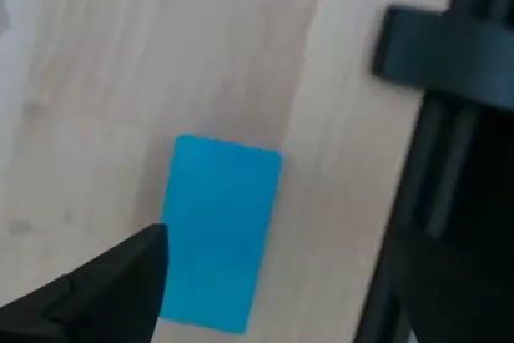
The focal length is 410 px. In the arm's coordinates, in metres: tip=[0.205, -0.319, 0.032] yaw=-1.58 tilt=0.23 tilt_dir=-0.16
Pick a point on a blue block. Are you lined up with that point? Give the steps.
Blue block: at (222, 233)
Where the gripper would land: (269, 223)
Gap right in the image ≈ -0.015 m
Gap up in the image ≈ -0.003 m
Image right, in the arm's axes = (cos(yaw), sin(yaw)) = (cos(-1.58), sin(-1.58)) = (-0.009, -1.000)
Image up, in the arm's axes = (-sin(yaw), cos(yaw)) = (1.000, -0.009)
Move = gap right × image right + gap up × image up = -0.015 × (-0.009, -1.000) + (-0.003) × (1.000, -0.009) = (-0.003, 0.015) m
New position = tip + move = (0.205, -0.319) + (-0.003, 0.015) = (0.202, -0.304) m
Length of the move = √((-0.003)² + 0.015²) = 0.015 m
Lined up (within 0.02 m)? 0.015 < 0.02, so yes
